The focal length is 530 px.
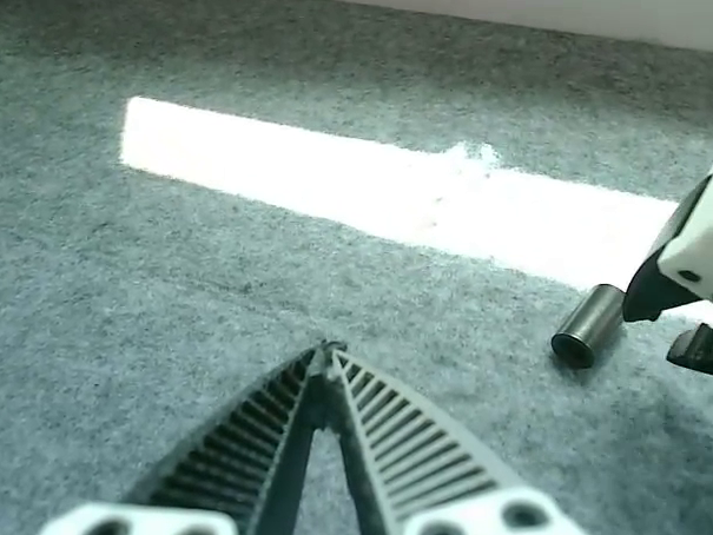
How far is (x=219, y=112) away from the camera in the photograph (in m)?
0.337

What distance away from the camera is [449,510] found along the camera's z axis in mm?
74

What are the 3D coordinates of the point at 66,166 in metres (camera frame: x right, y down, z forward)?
(-0.165, -0.057, 0.304)

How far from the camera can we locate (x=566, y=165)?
0.297m

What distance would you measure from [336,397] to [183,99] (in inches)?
11.45

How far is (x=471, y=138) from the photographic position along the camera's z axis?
1.034ft

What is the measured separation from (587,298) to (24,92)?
0.369m

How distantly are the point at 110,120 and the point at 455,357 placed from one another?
0.852ft

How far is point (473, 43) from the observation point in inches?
15.26

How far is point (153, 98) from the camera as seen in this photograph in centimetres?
34.8

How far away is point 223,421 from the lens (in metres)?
0.099

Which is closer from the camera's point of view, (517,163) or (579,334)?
(579,334)

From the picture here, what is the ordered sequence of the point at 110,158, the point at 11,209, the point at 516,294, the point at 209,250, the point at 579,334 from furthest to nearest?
the point at 110,158, the point at 11,209, the point at 209,250, the point at 516,294, the point at 579,334

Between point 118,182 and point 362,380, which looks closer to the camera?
point 362,380

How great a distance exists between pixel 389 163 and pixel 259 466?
9.21 inches

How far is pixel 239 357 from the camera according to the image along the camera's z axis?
0.221 m

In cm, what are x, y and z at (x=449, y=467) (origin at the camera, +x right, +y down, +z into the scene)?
(1.5, 3.3, 8.7)

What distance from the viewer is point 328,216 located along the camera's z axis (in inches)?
10.79

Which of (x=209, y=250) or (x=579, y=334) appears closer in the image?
(x=579, y=334)

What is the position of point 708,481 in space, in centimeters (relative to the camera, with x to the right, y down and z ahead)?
(12.3, 7.5, 18.5)

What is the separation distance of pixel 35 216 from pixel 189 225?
8.2cm

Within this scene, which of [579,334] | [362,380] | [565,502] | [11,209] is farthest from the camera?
[11,209]

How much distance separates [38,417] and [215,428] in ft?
0.488
